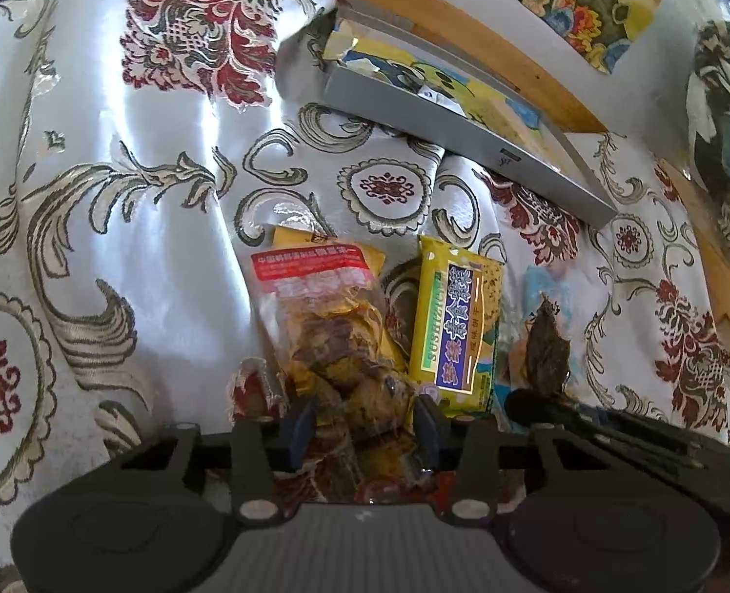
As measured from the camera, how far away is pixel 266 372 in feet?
0.487

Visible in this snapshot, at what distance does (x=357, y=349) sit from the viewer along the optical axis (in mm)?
155

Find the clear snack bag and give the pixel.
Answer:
(332, 328)

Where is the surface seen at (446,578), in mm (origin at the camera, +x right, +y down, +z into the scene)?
(12, 41, 40)

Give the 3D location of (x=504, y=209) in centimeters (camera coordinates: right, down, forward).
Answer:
(12.1, -7.6, 29.1)

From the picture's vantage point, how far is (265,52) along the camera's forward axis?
8.73 inches

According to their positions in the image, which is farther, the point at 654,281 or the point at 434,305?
the point at 654,281

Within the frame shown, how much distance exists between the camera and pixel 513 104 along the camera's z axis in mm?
469

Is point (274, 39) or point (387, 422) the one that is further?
point (274, 39)

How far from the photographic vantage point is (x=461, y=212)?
9.89 inches

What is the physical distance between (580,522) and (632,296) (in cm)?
40.0

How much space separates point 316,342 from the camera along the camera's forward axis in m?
0.157

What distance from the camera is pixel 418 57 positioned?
41.5 cm

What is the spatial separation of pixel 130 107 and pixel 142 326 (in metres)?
0.125

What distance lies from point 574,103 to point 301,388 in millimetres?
620

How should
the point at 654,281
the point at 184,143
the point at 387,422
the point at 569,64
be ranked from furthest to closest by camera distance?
1. the point at 569,64
2. the point at 654,281
3. the point at 184,143
4. the point at 387,422

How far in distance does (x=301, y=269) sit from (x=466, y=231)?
12.7 centimetres

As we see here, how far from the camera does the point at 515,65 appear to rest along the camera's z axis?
1.425ft
